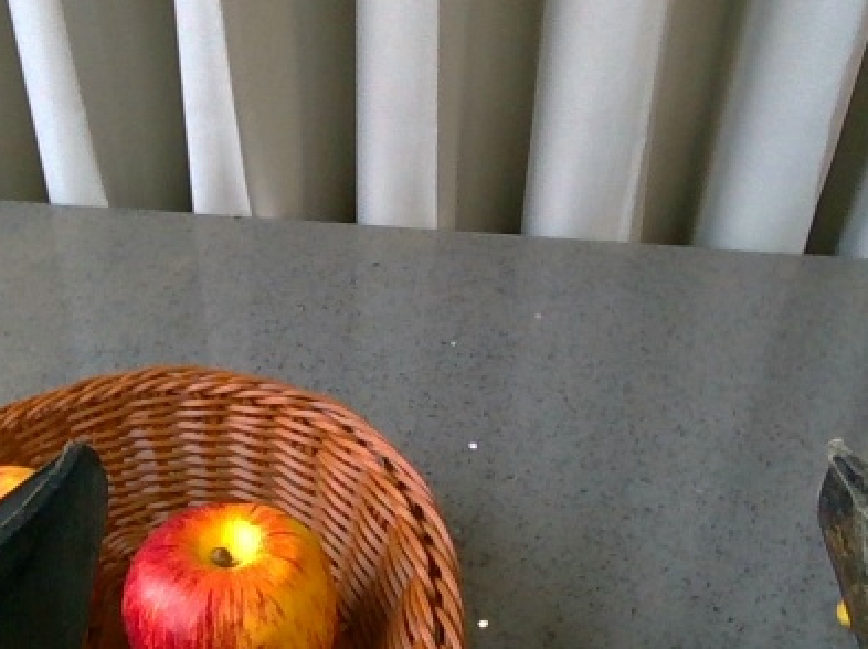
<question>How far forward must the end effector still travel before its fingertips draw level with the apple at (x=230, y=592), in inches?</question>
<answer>about 4.7 inches</answer>
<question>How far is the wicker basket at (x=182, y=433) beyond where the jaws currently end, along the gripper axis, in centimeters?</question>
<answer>about 24.1 centimeters</answer>
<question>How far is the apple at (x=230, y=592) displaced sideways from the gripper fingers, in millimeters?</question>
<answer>55 millimeters to the left</answer>
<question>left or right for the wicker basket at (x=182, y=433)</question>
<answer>left</answer>
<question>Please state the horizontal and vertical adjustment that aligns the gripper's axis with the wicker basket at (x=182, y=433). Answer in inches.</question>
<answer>3.8 inches to the left, 7.5 inches down</answer>
